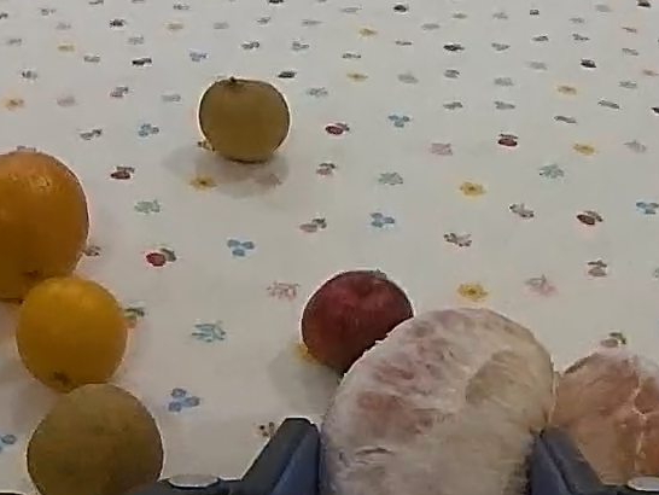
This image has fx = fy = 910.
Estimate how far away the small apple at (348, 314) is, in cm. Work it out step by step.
Actual span ~ 2.4 cm
Opposite edges: (307, 349), (390, 281)
Span in the image = sqrt((390 - 307)**2 + (349 - 281)**2) = 107 px
Distance from the camera = focal length * actual span / span in the image = 910 * 2.4 / 107 = 20.4 cm
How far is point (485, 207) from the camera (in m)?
0.271
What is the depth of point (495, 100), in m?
0.331
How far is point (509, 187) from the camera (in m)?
0.281
